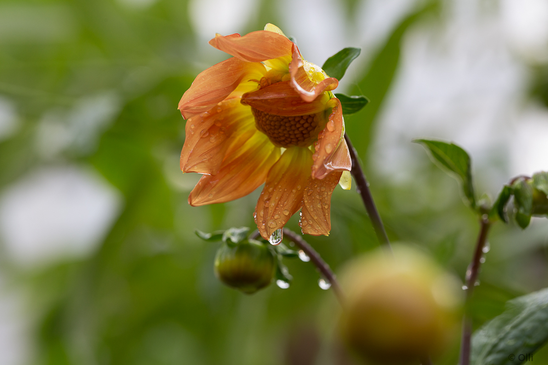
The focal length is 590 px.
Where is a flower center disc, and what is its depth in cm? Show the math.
Pixel: (288, 128)
Endpoints: (255, 122), (318, 132)
Size in the image = √((318 − 255)² + (132 − 122)²) = 64 px
True size ≈ 2.1 cm
Depth = focal length × true size / size in the image = 590 × 2.1 / 64 = 19.4 cm
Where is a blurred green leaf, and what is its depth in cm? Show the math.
Pixel: (452, 163)
Endpoints: (429, 139), (475, 207)
Size in the image = √((475 − 429)² + (207 − 139)²) = 82 px
True size ≈ 2.6 cm
Depth = focal length × true size / size in the image = 590 × 2.6 / 82 = 18.7 cm
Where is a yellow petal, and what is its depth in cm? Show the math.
Pixel: (238, 172)
Endpoints: (192, 205), (274, 146)
Size in the image = √((274 − 192)² + (205 − 146)²) = 101 px
True size ≈ 3.3 cm
Depth = focal length × true size / size in the image = 590 × 3.3 / 101 = 19.3 cm
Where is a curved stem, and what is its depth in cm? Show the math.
Pixel: (366, 195)
Endpoints: (344, 134), (390, 249)
Size in the image = √((390 − 344)² + (249 − 134)²) = 124 px
True size ≈ 3.5 cm
Depth = focal length × true size / size in the image = 590 × 3.5 / 124 = 16.7 cm
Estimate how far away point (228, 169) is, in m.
0.194
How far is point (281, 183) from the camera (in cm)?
18.4
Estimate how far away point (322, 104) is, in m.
0.182
